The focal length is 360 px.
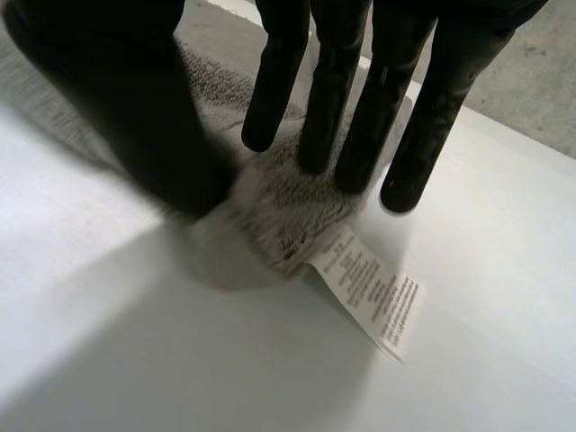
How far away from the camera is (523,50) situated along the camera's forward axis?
0.53 meters

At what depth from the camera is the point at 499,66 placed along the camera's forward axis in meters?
0.55

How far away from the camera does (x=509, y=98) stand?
560 millimetres

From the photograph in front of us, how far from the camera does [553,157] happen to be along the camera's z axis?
1.686ft

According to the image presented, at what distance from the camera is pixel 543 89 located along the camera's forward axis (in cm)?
53.6

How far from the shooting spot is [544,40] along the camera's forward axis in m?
0.51

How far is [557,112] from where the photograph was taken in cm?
54.1

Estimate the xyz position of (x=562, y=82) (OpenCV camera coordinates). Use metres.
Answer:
(0.413, -0.195, 0.523)

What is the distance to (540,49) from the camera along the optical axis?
1.700ft

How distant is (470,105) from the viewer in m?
0.59
